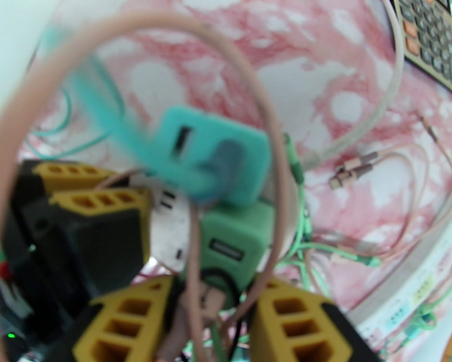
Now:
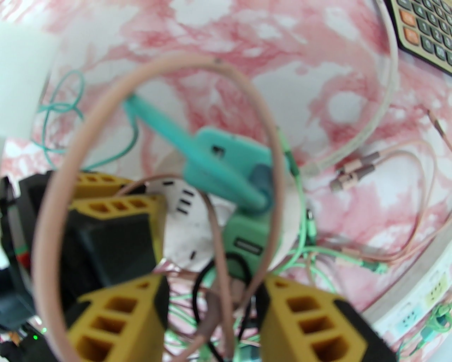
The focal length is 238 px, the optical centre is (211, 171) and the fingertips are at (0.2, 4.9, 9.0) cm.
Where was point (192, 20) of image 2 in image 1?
[201, 5]
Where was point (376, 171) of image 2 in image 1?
[373, 170]
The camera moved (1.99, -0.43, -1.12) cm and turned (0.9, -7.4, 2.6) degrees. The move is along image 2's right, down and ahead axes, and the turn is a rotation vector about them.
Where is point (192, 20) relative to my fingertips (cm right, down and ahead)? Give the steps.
In image 1: (201, 5)
Lens distortion: small
Corrected for the turn = (201, 5) rotated by (-0.9, 7.4, -2.6) degrees = (224, 10)
Disparity in x = 224 - 192 = 32 px
Pixels from centre = 224 - 211 = 13 px
Depth = (focal length * move right - pixels from centre * move ahead) / disparity = (238 * 1.99 - 13 * (-1.12)) / 32 = (473.62 - (-14.56)) / 32 = 488.18 / 32 = 15.3 cm
Right of the camera ~ -1.5 cm
Down from the camera ~ -11.6 cm
Offset = (right, down, depth) - fingertips = (-1.5, -11.6, 15.3) - (0.2, 4.9, 9.0) = (-1.7, -16.5, 6.3) cm
Is that point where the fingertips would close? no
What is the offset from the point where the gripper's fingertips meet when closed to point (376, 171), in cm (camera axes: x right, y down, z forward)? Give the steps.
In image 1: (373, 170)
Lens distortion: small
Corrected for the turn = (373, 170) rotated by (-0.9, 7.4, -2.6) degrees = (422, 165)
Disparity in x = 422 - 376 = 46 px
Pixels from centre = 422 - 211 = 211 px
Depth = (focal length * move right - pixels from centre * move ahead) / disparity = (238 * 1.99 - 211 * (-1.12)) / 46 = (473.62 - (-236.32)) / 46 = 709.94 / 46 = 15.4 cm
Right of the camera ~ 13.3 cm
Down from the camera ~ 0.0 cm
Offset = (right, down, depth) - fingertips = (13.3, 0.0, 15.4) - (0.2, 4.9, 9.0) = (13.1, -4.9, 6.4) cm
Is that point where the fingertips would close? no
